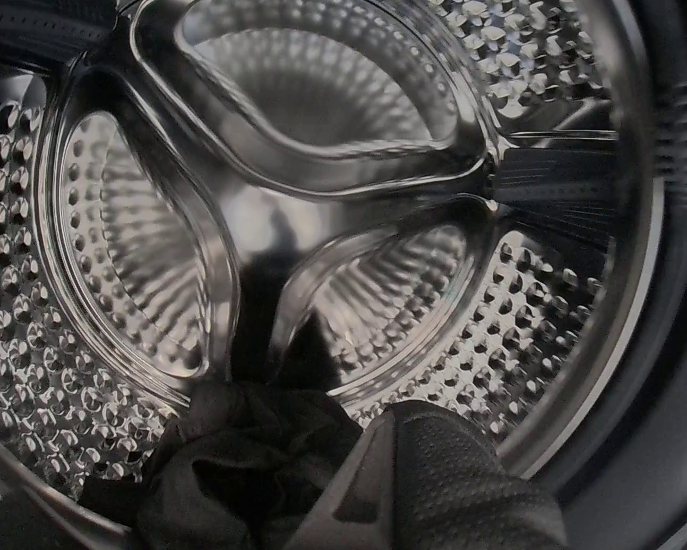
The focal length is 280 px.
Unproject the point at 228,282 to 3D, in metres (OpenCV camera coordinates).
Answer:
(-0.099, 0.006, 0.233)

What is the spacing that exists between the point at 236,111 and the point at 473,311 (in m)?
0.317

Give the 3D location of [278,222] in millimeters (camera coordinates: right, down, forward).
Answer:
(-54, -42, 224)

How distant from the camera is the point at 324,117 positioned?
22.0 cm

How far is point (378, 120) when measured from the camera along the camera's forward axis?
0.766 feet

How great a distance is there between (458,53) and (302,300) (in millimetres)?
283

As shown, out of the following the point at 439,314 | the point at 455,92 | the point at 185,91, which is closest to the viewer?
the point at 185,91

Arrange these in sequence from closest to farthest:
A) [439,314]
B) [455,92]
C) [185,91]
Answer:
[185,91] → [455,92] → [439,314]

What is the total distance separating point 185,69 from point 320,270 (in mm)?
208

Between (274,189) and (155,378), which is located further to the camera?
(155,378)

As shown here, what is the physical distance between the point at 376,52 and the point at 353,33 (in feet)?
0.094

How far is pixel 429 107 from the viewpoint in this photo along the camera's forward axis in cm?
24.2

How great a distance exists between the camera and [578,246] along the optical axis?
188 millimetres

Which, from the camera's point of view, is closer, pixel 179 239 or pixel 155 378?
pixel 179 239

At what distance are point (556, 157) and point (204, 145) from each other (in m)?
0.294

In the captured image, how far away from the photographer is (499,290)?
272 mm

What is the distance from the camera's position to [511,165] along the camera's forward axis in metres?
0.230

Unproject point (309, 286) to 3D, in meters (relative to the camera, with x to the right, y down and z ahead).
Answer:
(-0.031, 0.010, 0.252)

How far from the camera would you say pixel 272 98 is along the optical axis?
0.207 m

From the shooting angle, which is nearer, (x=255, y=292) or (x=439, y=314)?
(x=255, y=292)

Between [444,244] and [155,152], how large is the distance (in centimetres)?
29.3

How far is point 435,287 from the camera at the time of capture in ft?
1.061

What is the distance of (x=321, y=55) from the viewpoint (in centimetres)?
21.6
